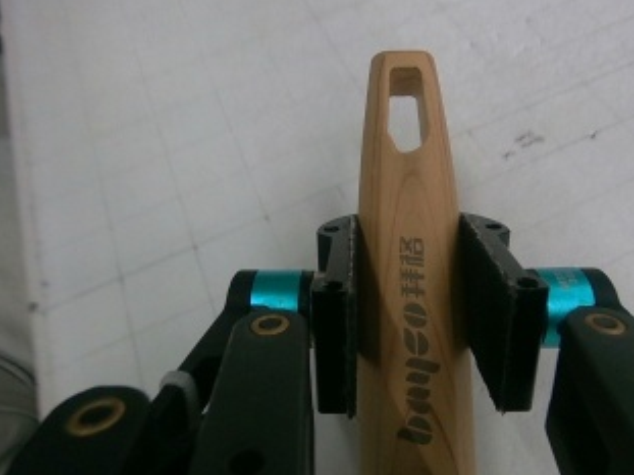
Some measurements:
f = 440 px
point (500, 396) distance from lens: 70 mm
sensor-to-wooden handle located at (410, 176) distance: 87 mm
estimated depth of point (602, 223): 123 mm
